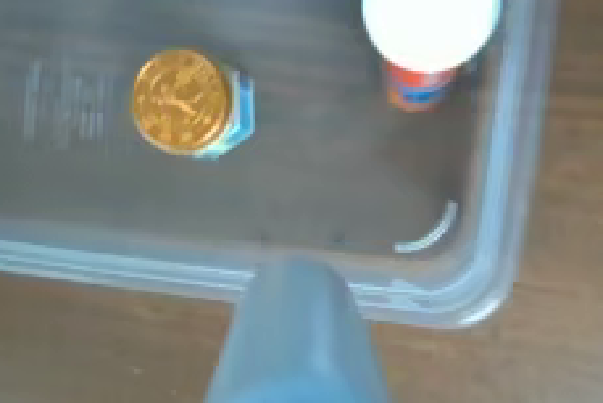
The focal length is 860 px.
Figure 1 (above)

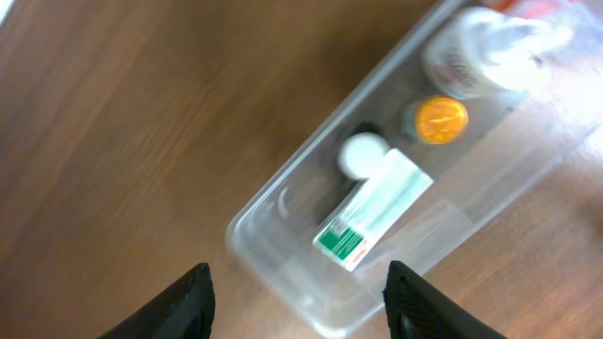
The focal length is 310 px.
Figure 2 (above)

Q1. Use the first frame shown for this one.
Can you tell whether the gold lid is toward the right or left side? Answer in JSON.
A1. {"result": "left"}

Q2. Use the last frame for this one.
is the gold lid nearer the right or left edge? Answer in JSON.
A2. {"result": "right"}

